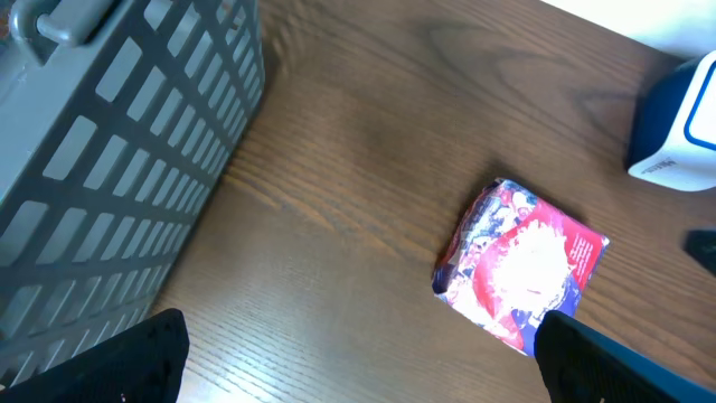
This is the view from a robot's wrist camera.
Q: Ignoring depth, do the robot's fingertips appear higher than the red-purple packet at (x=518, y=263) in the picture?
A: no
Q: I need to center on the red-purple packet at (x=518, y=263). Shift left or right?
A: right
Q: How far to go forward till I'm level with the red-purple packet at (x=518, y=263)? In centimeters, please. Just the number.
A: 19.5
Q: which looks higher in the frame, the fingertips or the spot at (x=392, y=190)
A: the spot at (x=392, y=190)
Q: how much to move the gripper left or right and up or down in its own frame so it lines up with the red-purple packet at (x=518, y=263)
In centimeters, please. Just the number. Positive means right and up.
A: (14.1, -11.8)
